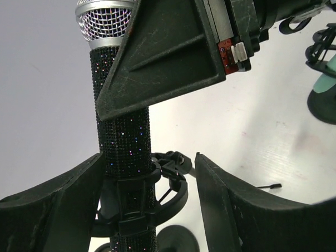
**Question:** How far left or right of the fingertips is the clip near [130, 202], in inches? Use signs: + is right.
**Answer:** -0.6

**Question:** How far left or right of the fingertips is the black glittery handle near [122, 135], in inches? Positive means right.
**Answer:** -0.8

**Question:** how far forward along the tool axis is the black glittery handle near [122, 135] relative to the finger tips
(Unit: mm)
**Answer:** 13

